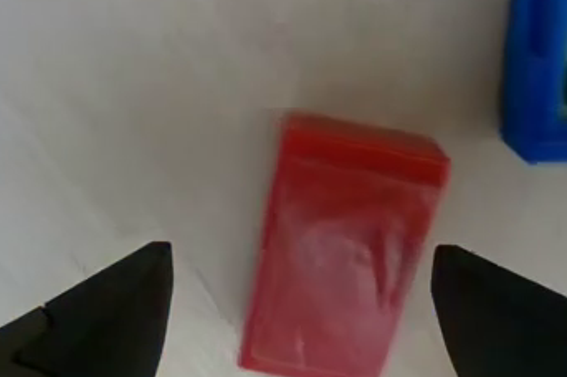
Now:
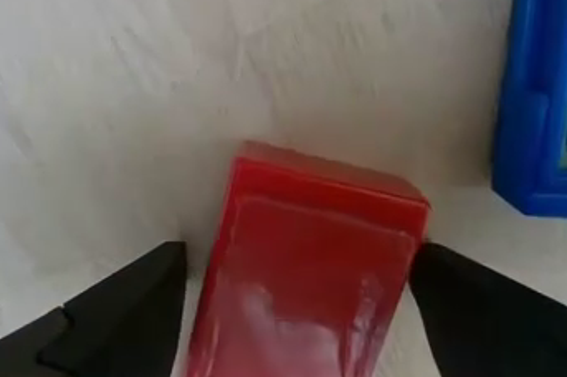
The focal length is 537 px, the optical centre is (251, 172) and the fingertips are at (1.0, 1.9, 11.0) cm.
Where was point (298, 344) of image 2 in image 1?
[342, 282]
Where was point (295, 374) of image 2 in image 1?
[340, 306]
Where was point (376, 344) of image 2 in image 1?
[408, 277]
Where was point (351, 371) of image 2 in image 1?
[387, 300]
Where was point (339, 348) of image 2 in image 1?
[377, 282]
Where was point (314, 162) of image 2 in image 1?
[349, 128]
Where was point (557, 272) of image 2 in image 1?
[565, 207]
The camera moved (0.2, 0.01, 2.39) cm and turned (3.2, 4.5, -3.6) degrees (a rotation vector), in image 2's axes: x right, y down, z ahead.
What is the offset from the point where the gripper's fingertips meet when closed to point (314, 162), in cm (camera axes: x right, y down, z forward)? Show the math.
Match in image 1: (349, 128)
Lens distortion: small
Corrected for the turn = (349, 128) rotated by (-3.2, -4.5, 3.6) degrees = (307, 163)
Parallax in x = 307 - 314 = -7 px, too small to triangulate
Depth by eye: about 9.1 cm
Right of the camera = (x - centre x) * depth / focal length = (314 - 251) * 9.1 / 537 = 1.1 cm
Down from the camera = (y - centre y) * depth / focal length = (162 - 172) * 9.1 / 537 = -0.2 cm
Offset = (right, down, depth) - fingertips = (1.1, -0.2, 9.1) - (1.0, 1.9, 11.0) = (0.1, -2.1, -1.9) cm
Between the fingers? no
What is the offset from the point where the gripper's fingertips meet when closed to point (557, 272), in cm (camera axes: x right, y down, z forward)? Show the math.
Match in image 1: (565, 207)
Lens distortion: small
Corrected for the turn = (565, 207) rotated by (-3.2, -4.5, 3.6) degrees = (509, 253)
Parallax in x = 509 - 557 = -48 px
Pixels from centre = 509 - 251 = 258 px
Depth = (focal length * move right - pixels from centre * move ahead) / parallax = (537 * 0.2 - 258 * 2.39) / (-48) = (107.4 - 616.62) / (-48) = -509.22 / (-48) = 10.6 cm
Right of the camera = (x - centre x) * depth / focal length = (557 - 251) * 10.6 / 537 = 6.0 cm
Down from the camera = (y - centre y) * depth / focal length = (272 - 172) * 10.6 / 537 = 2.0 cm
Offset = (right, down, depth) - fingertips = (6.0, 2.0, 10.6) - (1.0, 1.9, 11.0) = (5.0, 0.1, -0.4) cm
Between the fingers? no
